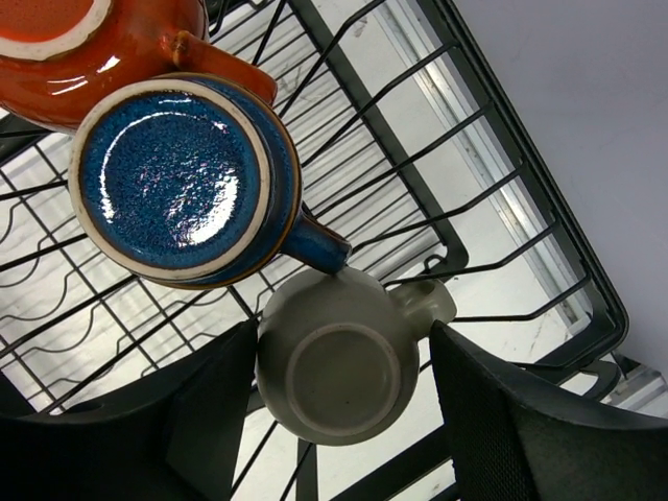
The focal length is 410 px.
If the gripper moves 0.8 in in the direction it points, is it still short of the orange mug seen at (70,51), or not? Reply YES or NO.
YES
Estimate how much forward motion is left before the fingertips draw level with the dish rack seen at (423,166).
Around 9 in
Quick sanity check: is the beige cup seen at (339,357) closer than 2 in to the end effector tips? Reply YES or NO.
YES
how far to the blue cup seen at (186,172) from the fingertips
Around 3 in
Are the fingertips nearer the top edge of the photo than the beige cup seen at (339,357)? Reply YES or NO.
YES
